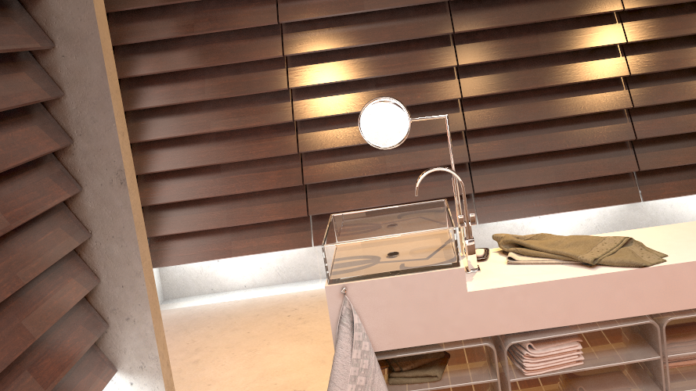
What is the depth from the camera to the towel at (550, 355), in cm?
224.3
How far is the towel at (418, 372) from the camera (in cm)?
227.5
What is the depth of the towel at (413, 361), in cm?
231.8
